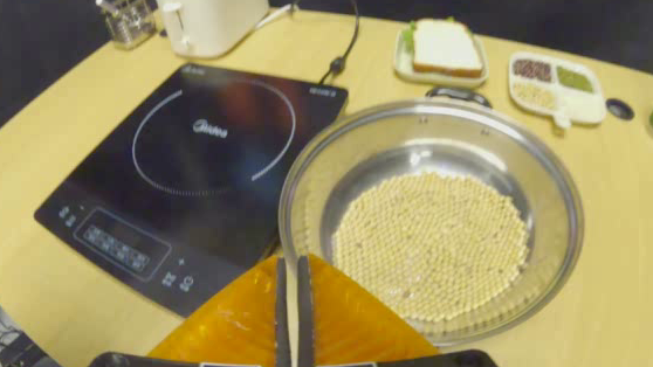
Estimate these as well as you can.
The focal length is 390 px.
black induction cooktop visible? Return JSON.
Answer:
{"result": true}
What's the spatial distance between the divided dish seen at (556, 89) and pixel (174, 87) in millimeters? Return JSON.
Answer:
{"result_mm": 560}
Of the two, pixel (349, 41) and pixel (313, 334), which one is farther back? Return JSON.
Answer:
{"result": "pixel (349, 41)"}
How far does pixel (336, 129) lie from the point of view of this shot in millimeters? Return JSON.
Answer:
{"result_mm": 365}
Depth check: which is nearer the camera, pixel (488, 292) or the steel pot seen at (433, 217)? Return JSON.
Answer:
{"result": "pixel (488, 292)"}
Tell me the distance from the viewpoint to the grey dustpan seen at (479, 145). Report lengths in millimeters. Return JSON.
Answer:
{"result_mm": null}
